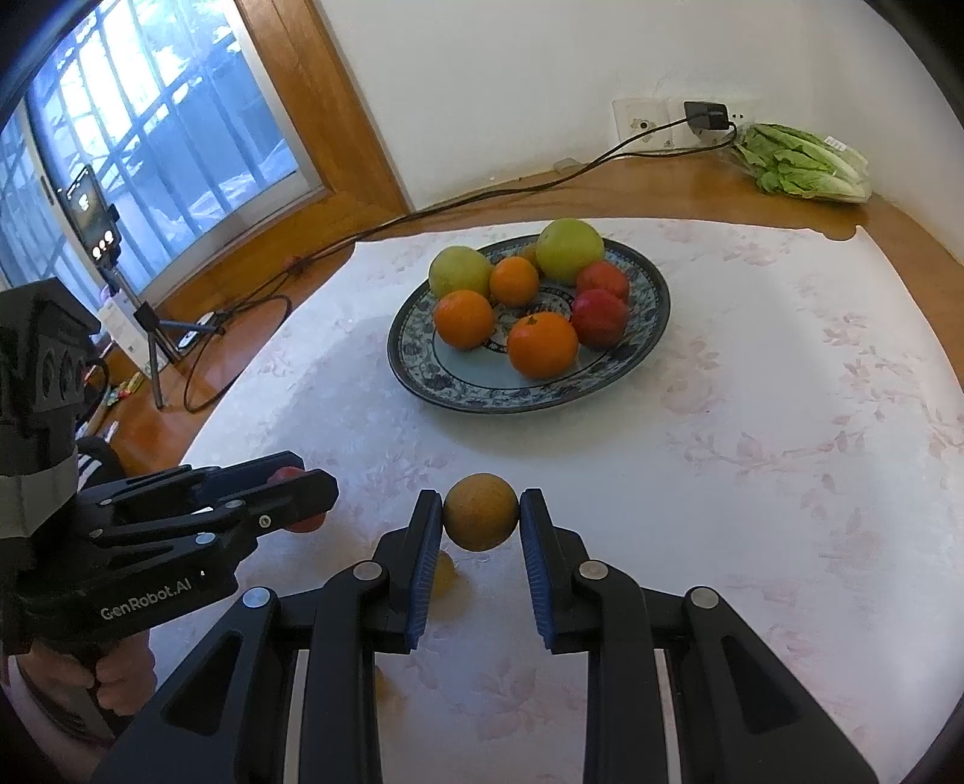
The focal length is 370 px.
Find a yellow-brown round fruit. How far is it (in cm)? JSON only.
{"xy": [480, 512], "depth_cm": 11.0}
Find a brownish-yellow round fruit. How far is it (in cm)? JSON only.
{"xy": [446, 575], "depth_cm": 14.0}
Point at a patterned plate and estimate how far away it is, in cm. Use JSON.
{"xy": [476, 382], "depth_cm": 20.2}
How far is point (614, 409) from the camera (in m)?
0.17
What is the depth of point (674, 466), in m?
0.14
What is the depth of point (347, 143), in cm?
38.7
